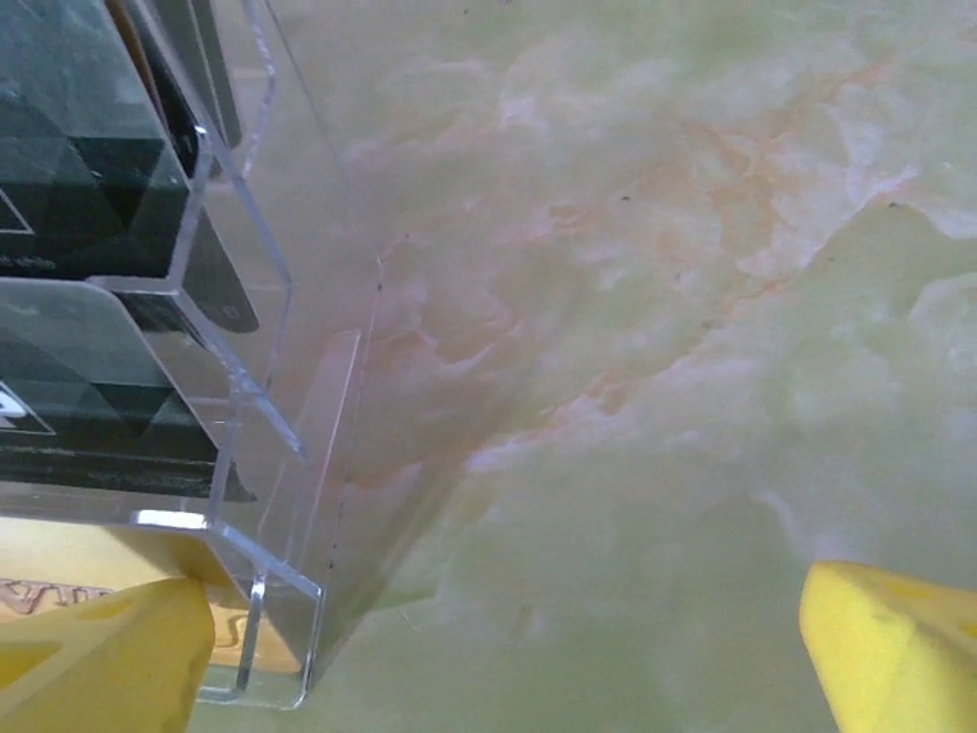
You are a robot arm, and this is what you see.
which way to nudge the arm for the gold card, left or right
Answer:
Left.
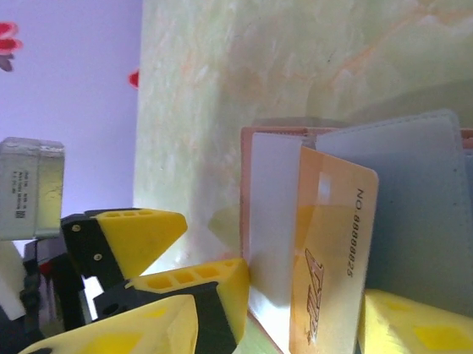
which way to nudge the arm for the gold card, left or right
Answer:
Right.
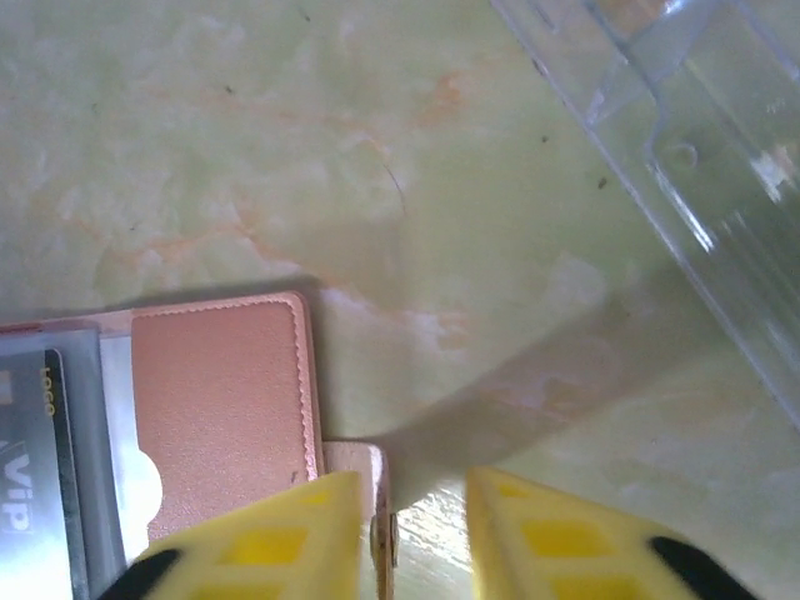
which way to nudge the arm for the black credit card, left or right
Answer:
Left.
